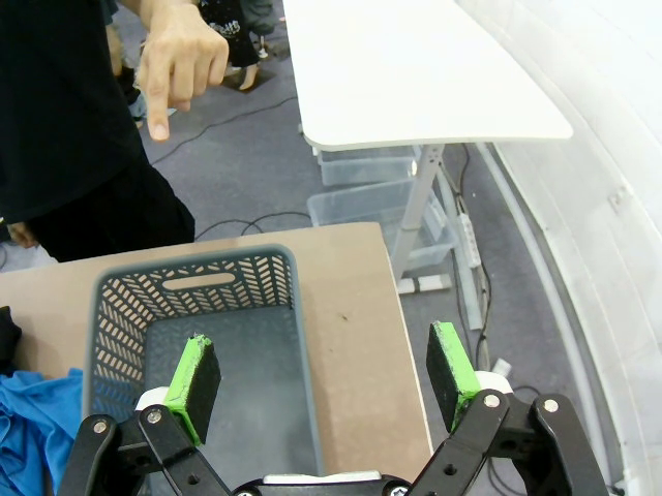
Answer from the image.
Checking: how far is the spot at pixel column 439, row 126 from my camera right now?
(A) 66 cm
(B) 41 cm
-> A
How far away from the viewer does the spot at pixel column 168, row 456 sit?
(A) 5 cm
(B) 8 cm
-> B
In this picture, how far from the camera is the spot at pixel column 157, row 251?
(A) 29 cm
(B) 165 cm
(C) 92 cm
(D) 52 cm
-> D
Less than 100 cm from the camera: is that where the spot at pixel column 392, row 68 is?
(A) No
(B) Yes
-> B
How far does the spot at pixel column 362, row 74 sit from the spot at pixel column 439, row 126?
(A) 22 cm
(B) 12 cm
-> A
